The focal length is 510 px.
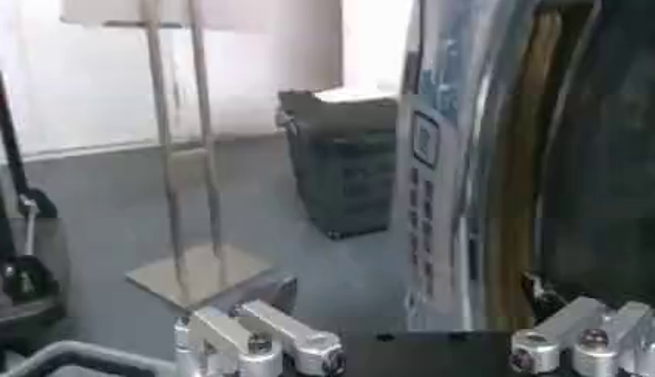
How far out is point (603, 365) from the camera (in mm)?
118

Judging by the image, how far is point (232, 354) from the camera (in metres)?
0.138

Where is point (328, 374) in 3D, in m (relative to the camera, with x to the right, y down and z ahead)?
(0.001, 0.046, 0.131)

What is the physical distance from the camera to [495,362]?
130 millimetres

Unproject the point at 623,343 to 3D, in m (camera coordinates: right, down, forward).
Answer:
(0.075, 0.040, 0.123)

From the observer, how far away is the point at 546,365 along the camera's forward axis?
0.123 m

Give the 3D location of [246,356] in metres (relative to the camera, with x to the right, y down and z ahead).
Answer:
(-0.020, 0.041, 0.132)

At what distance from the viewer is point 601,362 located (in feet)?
0.386

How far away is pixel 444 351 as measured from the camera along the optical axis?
0.453 feet

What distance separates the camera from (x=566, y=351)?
12.9 cm

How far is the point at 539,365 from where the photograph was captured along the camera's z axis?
123mm

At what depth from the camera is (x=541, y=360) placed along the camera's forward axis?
12.3 centimetres
